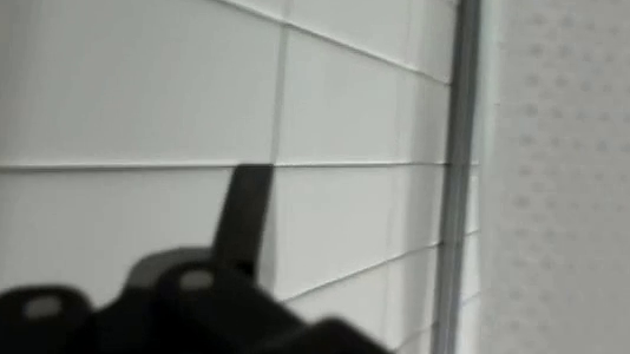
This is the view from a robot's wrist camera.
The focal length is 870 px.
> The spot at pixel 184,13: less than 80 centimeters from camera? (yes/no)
Yes.
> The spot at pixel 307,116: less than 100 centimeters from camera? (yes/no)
Yes.
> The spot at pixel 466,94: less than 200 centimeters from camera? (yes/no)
Yes.
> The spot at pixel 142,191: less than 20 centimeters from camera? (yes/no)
No.
